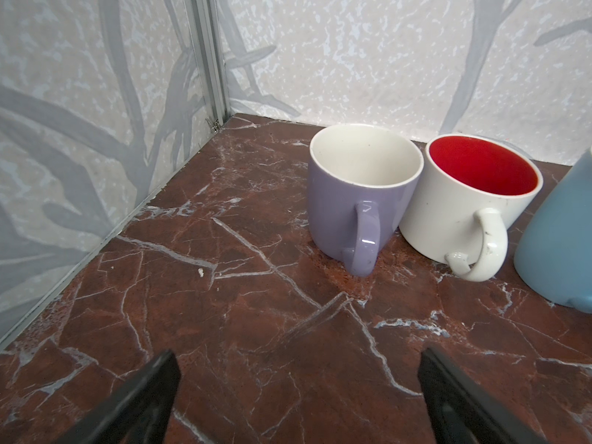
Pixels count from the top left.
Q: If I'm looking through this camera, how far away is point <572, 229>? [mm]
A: About 171 millimetres
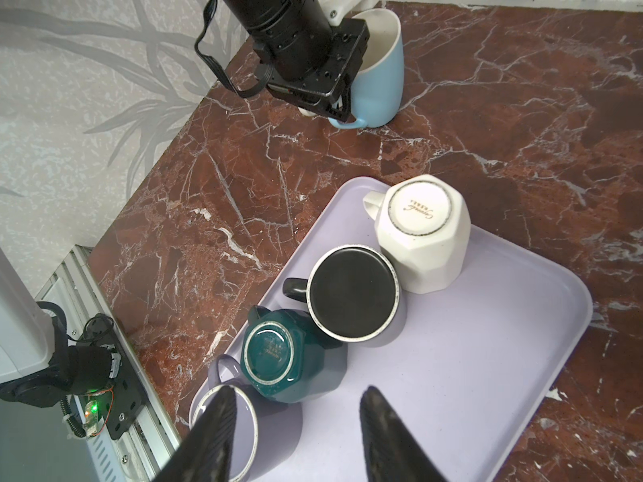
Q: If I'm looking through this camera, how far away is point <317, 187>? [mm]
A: About 404 millimetres
